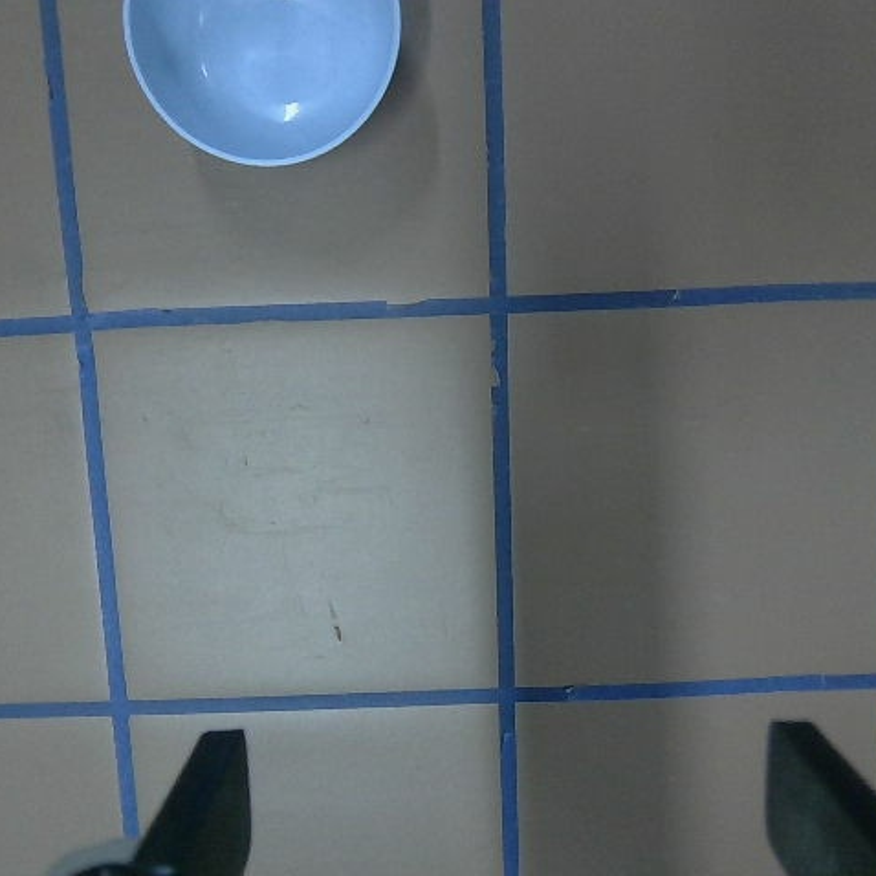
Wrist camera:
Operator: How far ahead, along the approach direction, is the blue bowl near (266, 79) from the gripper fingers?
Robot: 32.7 cm.
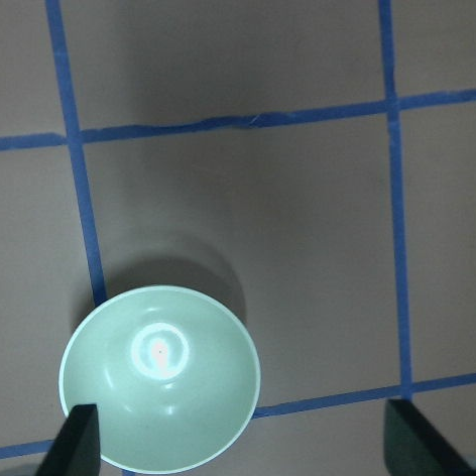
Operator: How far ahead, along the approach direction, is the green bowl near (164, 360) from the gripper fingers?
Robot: 19.2 cm.
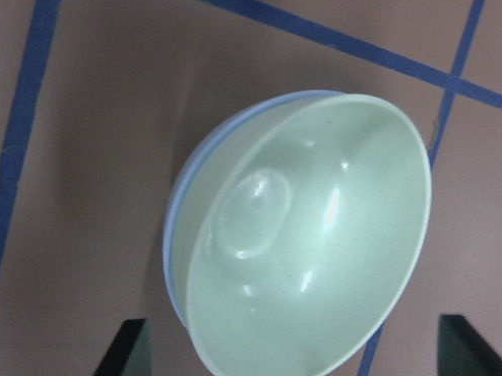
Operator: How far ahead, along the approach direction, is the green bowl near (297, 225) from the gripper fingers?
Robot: 10.7 cm.
